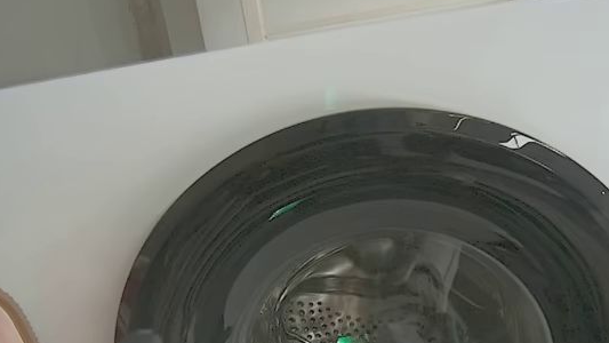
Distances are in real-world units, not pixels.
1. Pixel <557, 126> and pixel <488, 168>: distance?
5.6 centimeters
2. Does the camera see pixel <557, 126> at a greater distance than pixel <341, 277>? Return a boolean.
False
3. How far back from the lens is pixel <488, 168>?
39.8 centimeters
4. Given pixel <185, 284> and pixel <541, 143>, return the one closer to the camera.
Pixel <541, 143>
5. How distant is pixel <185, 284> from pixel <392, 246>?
17.6 centimeters
